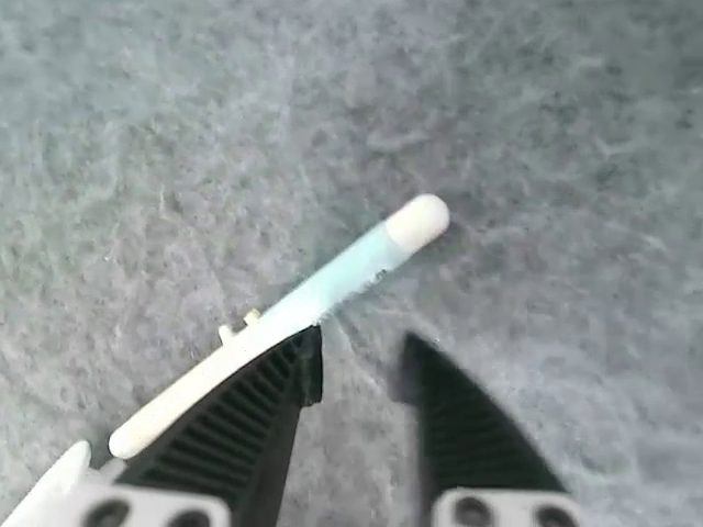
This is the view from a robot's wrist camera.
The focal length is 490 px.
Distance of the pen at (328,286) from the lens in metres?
0.141
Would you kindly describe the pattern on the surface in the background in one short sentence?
It has a mottled grey pattern with lighter, cloudy streaks.
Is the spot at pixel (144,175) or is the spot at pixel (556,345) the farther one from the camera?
spot at pixel (144,175)
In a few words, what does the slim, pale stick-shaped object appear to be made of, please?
Probably plastic
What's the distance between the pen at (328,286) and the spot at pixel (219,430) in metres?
0.057
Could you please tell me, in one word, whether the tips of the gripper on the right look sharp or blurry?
Blurry
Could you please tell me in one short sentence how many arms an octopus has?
An octopus has eight arms.
